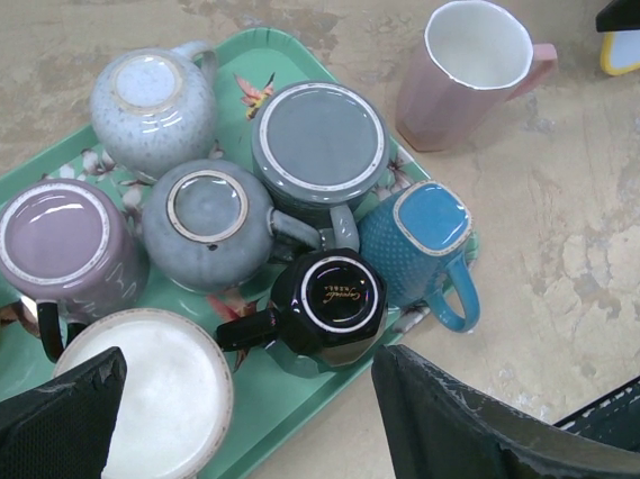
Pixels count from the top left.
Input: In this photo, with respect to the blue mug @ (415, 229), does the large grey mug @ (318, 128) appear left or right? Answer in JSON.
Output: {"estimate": "left"}
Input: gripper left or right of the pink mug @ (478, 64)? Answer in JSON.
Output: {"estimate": "left"}
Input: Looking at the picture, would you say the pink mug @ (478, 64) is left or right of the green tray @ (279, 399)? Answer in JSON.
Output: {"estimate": "right"}
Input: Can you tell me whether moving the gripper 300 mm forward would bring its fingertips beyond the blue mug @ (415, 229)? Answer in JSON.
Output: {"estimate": true}
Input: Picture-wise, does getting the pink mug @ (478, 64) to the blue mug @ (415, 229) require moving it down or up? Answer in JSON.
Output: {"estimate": "down"}
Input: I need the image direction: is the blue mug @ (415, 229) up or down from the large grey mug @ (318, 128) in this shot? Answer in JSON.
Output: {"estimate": "down"}
